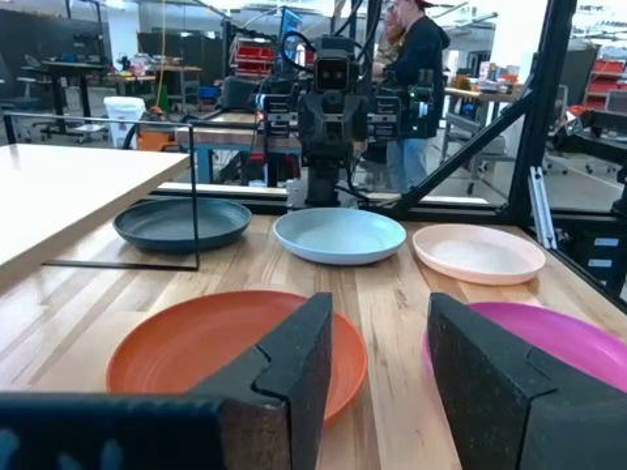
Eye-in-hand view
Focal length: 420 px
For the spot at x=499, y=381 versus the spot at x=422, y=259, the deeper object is the spot at x=422, y=259.
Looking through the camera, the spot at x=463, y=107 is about 433.7 centimeters away.
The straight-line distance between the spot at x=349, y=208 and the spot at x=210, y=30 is 485.7 centimeters.
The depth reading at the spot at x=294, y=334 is 7.9 centimeters.
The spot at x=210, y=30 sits 485.8 centimeters from the camera.
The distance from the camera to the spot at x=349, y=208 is 72.9 centimeters.
